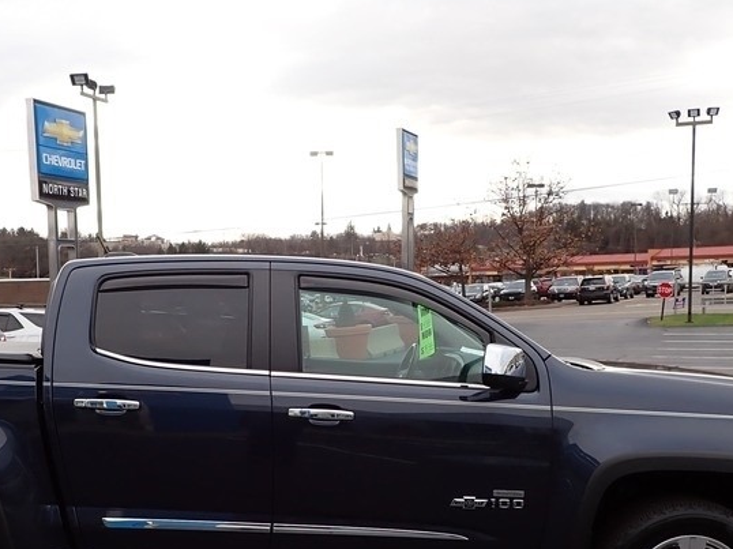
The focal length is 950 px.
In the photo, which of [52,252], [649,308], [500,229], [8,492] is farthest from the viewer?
[500,229]

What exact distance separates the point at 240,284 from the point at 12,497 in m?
1.40

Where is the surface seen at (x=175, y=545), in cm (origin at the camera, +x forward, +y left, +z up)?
(410, 85, -121)

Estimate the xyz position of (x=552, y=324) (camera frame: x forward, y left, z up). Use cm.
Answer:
(3897, -738, -208)

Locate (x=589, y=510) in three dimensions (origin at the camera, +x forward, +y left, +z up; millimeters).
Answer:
(4176, -964, -1029)

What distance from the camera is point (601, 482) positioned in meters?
4.17

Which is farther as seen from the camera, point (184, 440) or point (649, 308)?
point (649, 308)

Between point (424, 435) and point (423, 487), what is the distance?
23cm

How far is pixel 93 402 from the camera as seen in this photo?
4037 millimetres

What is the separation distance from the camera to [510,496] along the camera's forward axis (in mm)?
4166

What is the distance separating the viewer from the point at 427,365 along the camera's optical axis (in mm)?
4328

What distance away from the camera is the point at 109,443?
4.03 metres

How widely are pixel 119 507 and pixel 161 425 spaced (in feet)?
1.40

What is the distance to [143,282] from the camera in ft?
14.3

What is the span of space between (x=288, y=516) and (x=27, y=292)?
5780 centimetres

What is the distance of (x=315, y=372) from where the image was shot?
4.21 meters

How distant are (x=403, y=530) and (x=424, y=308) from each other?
1014mm

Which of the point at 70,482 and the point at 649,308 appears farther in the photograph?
the point at 649,308

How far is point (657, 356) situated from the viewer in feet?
79.5

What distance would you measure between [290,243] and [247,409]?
2549 inches

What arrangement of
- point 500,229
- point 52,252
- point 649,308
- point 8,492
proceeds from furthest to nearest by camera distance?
point 500,229 → point 649,308 → point 52,252 → point 8,492

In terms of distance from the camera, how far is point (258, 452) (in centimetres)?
407
